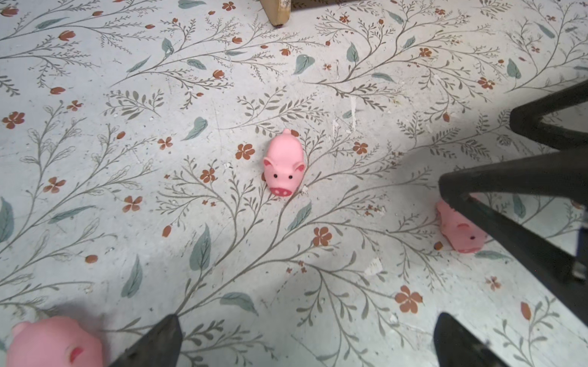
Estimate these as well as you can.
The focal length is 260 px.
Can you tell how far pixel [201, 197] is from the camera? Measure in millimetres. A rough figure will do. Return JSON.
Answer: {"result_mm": 207}
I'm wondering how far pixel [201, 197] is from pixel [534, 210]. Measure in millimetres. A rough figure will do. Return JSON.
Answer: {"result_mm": 283}
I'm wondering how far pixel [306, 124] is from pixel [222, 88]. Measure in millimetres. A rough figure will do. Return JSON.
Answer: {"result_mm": 92}
